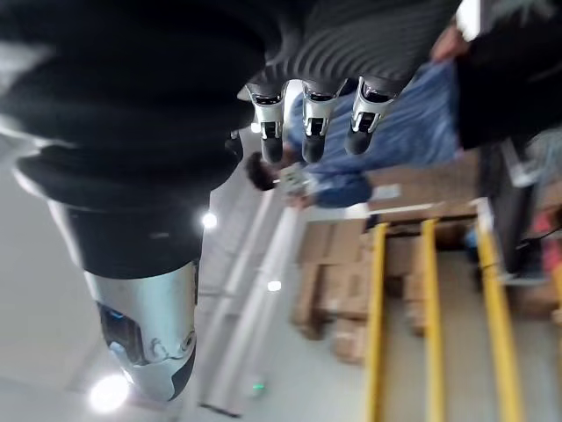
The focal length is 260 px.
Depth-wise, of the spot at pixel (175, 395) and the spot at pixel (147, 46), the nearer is the spot at pixel (147, 46).
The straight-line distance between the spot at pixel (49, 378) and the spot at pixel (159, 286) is 1.949 m.
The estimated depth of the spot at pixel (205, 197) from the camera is 0.068 m.
